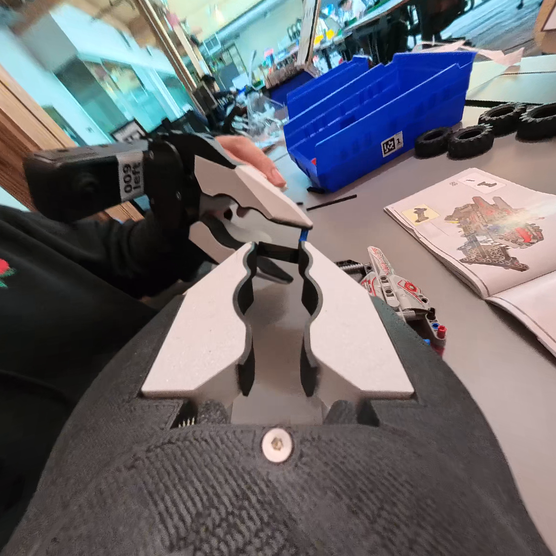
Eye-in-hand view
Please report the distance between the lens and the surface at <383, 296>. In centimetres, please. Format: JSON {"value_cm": 21.1}
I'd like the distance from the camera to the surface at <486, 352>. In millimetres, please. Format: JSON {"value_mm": 201}
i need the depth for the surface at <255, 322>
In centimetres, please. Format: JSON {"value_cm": 34.2}
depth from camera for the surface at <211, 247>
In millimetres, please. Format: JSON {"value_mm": 214}
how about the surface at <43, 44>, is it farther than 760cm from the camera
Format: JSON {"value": false}
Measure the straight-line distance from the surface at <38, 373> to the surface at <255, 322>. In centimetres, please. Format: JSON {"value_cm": 22.6}
